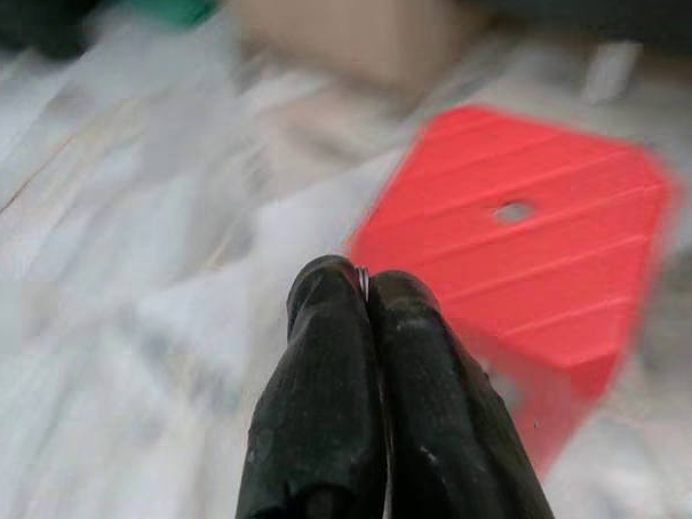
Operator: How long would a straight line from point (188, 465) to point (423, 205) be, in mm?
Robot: Approximately 653mm
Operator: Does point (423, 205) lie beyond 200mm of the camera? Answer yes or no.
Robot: Yes
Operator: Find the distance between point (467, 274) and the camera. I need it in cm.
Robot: Approximately 43.7cm
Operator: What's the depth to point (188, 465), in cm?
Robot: Approximately 82.4cm
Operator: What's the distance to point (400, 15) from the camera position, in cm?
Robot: Approximately 92.5cm
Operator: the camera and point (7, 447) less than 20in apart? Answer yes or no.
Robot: No
